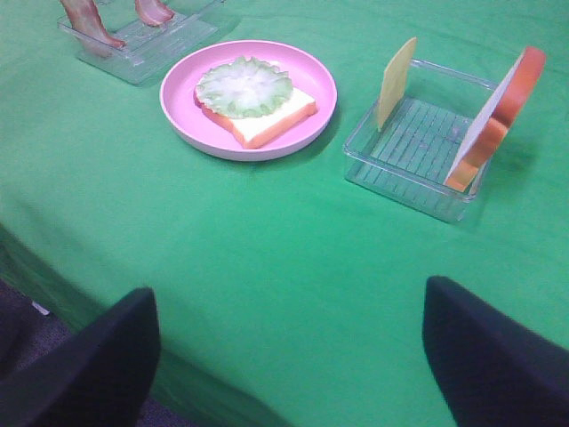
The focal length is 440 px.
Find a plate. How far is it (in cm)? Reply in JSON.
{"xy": [308, 75], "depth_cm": 56.8}
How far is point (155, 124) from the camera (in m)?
0.519
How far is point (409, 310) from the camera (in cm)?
37.8
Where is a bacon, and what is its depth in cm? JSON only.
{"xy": [155, 17], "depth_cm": 63.5}
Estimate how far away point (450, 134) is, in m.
0.522
